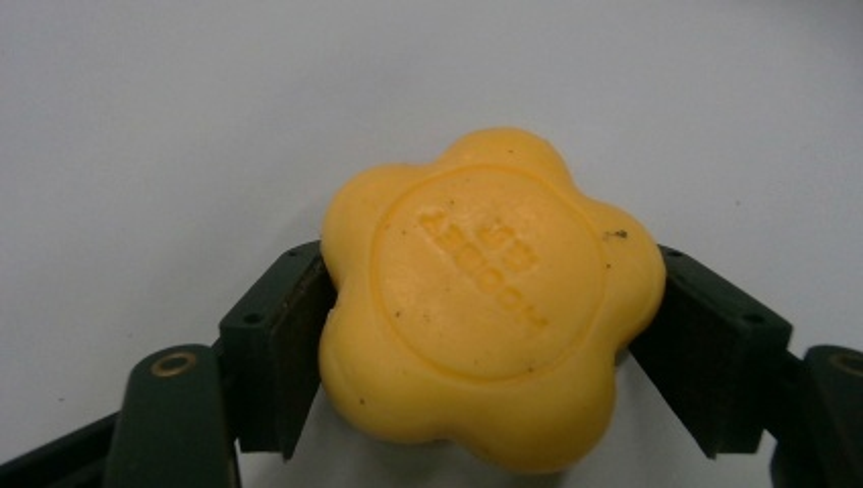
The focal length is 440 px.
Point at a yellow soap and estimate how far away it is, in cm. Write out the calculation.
Location: (499, 273)
Edge pixels: (324, 253), (639, 330)
Span in the image = √((639 − 324)² + (330 − 253)²) = 324 px
Physical span ≈ 5.4 cm
Distance from the camera = focal length × physical span ÷ span in the image = 440 × 5.4 ÷ 324 = 7.3 cm
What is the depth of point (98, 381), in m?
0.101
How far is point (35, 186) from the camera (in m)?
0.121
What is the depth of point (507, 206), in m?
0.070
